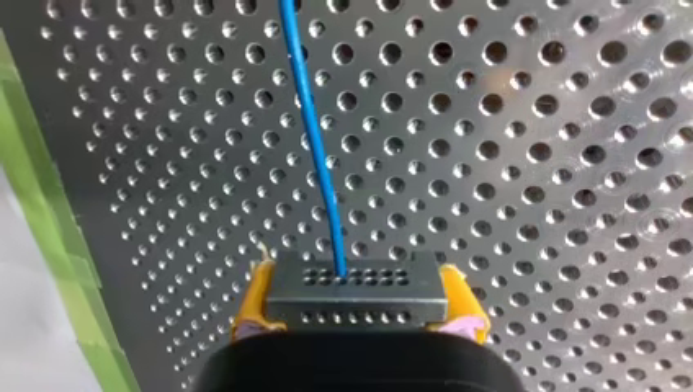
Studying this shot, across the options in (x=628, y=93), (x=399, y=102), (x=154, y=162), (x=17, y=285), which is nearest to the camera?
(x=628, y=93)

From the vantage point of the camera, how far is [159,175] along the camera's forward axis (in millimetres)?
270

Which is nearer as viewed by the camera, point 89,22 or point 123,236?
point 89,22

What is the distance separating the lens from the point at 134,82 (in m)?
0.241

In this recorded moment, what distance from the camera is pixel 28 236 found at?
337 mm

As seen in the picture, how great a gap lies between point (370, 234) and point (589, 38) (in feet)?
0.422

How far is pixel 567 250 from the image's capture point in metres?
0.223

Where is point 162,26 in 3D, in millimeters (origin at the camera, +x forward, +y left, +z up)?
(221, 83, 82)

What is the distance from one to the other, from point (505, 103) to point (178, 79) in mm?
149

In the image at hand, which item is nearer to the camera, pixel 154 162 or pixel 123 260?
pixel 154 162

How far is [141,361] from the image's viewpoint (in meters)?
0.381

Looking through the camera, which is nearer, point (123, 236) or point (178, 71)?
point (178, 71)

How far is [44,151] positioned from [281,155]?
0.149m

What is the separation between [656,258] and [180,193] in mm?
235

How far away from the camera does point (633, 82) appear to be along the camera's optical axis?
179 mm

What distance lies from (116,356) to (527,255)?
12.67 inches

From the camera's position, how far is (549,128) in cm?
19.7

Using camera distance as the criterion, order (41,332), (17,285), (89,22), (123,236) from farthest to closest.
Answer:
(41,332) → (17,285) → (123,236) → (89,22)

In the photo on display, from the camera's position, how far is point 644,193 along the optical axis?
0.200 metres

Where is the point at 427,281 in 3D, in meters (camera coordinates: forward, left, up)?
(0.112, -0.018, -0.016)

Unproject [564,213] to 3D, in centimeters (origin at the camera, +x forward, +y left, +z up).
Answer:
(21.4, -9.4, -0.1)

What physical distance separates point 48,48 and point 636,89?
265 millimetres

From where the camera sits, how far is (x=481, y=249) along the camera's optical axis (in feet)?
0.774
